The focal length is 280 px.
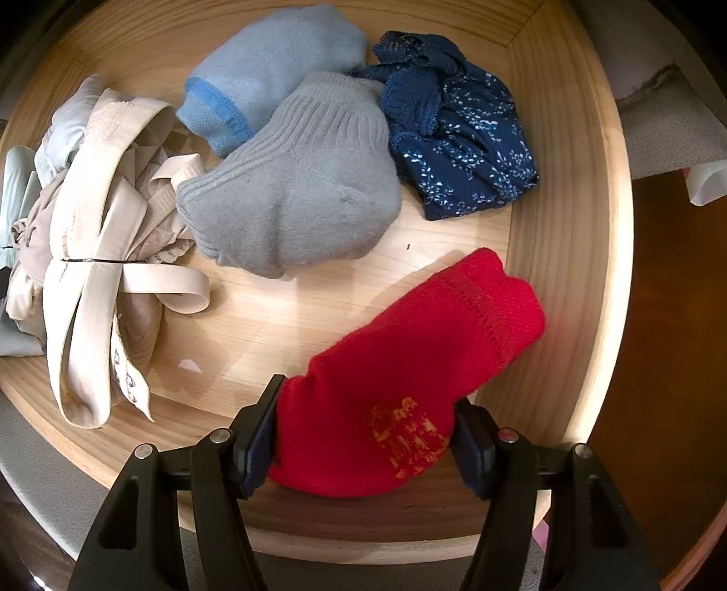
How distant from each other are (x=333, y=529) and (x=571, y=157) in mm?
191

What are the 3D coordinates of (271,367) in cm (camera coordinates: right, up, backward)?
(-5.2, -3.4, -15.5)

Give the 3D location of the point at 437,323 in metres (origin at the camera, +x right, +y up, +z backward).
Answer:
(0.025, -0.005, -0.089)

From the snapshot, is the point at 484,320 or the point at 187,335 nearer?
the point at 484,320

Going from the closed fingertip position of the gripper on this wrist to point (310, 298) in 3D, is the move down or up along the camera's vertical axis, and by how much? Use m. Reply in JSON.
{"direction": "up", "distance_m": 0.042}

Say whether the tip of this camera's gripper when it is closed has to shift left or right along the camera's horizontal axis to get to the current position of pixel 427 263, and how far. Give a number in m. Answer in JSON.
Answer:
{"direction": "right", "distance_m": 0.036}

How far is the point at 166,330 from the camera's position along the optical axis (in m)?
0.146

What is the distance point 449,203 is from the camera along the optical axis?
131 mm

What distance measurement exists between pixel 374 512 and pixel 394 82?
192 mm

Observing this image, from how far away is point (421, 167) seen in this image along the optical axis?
0.120 metres

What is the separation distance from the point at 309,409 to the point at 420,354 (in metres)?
0.041

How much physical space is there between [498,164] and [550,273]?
57 millimetres

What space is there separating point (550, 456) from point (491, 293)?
6.1 centimetres

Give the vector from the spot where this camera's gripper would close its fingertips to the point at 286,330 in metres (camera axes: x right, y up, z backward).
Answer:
(-0.042, 0.024, -0.023)

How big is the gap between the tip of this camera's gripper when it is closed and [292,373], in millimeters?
48

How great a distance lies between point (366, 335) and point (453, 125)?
0.106 metres

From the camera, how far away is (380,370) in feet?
0.294

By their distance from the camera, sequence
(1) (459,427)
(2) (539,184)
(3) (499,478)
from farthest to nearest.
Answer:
1. (2) (539,184)
2. (1) (459,427)
3. (3) (499,478)

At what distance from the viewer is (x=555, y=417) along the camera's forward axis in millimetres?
90

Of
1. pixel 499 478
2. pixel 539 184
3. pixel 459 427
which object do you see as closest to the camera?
pixel 499 478

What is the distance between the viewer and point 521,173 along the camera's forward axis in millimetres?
111

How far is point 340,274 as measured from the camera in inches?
5.93

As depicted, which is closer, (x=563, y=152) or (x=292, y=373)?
(x=563, y=152)

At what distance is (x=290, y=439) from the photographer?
0.277 ft

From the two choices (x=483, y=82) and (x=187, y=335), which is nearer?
(x=483, y=82)

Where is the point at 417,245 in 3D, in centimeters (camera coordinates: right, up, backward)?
(3.2, 3.5, -15.0)

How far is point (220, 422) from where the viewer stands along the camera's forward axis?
0.478ft
